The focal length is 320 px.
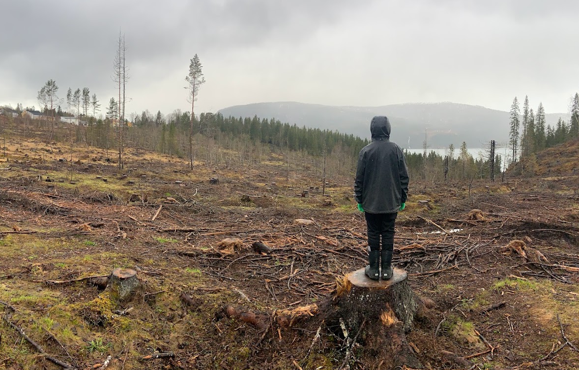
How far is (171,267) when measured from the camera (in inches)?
280

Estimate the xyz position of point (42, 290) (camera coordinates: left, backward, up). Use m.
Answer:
(3.84, -4.93, -1.64)

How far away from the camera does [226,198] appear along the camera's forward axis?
21254mm

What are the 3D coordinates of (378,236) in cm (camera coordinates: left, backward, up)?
(-131, -463, -76)

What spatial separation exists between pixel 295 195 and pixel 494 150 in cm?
4430

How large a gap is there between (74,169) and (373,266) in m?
32.9

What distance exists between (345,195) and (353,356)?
24.9 metres

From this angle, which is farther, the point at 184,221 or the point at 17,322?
the point at 184,221

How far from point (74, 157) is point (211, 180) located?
26.2m

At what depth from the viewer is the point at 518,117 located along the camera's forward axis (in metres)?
72.9

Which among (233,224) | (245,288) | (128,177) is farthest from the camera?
(128,177)

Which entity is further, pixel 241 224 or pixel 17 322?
pixel 241 224

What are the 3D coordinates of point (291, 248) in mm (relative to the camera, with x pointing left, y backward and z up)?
(-67, -8981, -1809)

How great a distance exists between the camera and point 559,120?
2932 inches

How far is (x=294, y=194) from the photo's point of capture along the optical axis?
27610 mm

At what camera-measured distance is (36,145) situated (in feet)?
174

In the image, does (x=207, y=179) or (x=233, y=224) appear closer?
(x=233, y=224)

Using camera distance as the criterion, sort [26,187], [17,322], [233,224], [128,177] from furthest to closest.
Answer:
[128,177] > [26,187] > [233,224] > [17,322]

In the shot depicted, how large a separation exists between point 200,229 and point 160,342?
7173 mm

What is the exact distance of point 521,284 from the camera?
6018 mm

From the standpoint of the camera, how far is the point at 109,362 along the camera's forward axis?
3.75 m

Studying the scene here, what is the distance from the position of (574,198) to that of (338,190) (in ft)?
61.4

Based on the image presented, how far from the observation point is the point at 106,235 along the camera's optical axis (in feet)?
30.8
